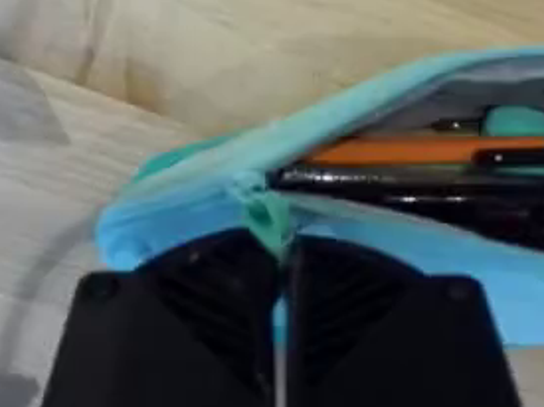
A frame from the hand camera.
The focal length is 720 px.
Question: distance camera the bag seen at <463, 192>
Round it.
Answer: 28 cm.

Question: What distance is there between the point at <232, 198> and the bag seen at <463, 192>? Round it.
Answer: 11 cm.

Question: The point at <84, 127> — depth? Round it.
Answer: 30 cm.

